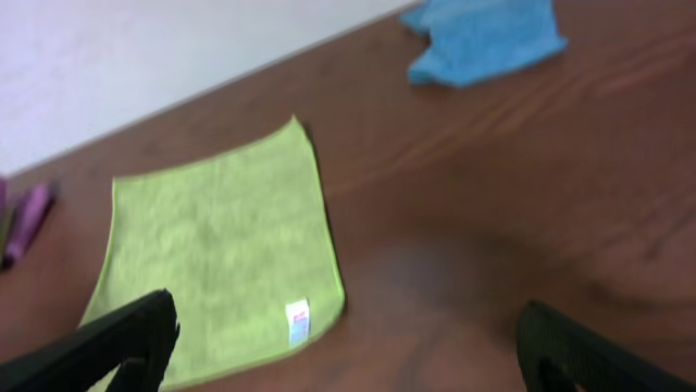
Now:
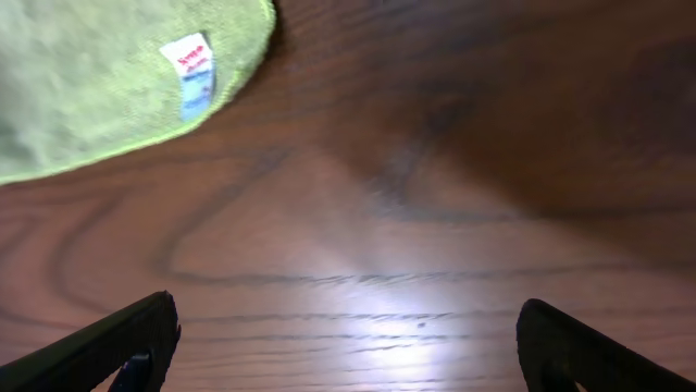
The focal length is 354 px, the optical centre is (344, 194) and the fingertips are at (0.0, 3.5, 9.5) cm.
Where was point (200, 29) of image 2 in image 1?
[306, 297]
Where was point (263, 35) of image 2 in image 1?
[338, 304]
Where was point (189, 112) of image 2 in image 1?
[293, 341]
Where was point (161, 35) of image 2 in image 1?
[282, 302]
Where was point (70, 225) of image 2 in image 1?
out of view
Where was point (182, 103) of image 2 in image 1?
[288, 337]
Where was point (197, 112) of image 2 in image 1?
[298, 341]
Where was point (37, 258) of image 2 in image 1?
out of view
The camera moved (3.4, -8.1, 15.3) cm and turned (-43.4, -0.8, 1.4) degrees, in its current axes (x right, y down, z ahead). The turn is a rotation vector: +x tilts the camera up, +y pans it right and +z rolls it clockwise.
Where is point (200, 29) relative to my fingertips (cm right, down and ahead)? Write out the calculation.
Match in image 1: (306, 297)
Lens distortion: small
With the camera's turn undone = (306, 297) rotated by (43.4, 0.8, -1.4) degrees = (308, 13)
Disparity in x = 308 − 200 = 108 px
Pixels from centre = 308 − 344 = -36 px
Depth = (focal length × move right − pixels from centre × move ahead) ÷ disparity = (354 × 3.4 − (-36) × 15.3) ÷ 108 = (1203.6 − (-550.8)) ÷ 108 = 1754.4 ÷ 108 = 16.2 cm
Right of the camera = (x − centre x) × depth ÷ focal length = (200 − 344) × 16.2 ÷ 354 = -6.6 cm
Down from the camera = (y − centre y) × depth ÷ focal length = (29 − 194) × 16.2 ÷ 354 = -7.6 cm
Offset = (right, down, depth) − fingertips = (-6.6, -7.6, 16.2) − (0.0, 3.5, 9.5) = (-6.6, -11.1, 6.7) cm
Between the fingers? no
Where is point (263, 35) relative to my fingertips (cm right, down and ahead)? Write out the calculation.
Match in image 1: (338, 304)
Lens distortion: small
With the camera's turn undone = (338, 304) rotated by (43.4, 0.8, -1.4) degrees = (342, 20)
Disparity in x = 342 − 263 = 79 px
Pixels from centre = 342 − 344 = -2 px
Depth = (focal length × move right − pixels from centre × move ahead) ÷ disparity = (354 × 3.4 − (-2) × 15.3) ÷ 79 = (1203.6 − (-30.6)) ÷ 79 = 1234.2 ÷ 79 = 15.6 cm
Right of the camera = (x − centre x) × depth ÷ focal length = (263 − 344) × 15.6 ÷ 354 = -3.6 cm
Down from the camera = (y − centre y) × depth ÷ focal length = (35 − 194) × 15.6 ÷ 354 = -7.0 cm
Offset = (right, down, depth) − fingertips = (-3.6, -7.0, 15.6) − (0.0, 3.5, 9.5) = (-3.6, -10.5, 6.1) cm
Between the fingers? no
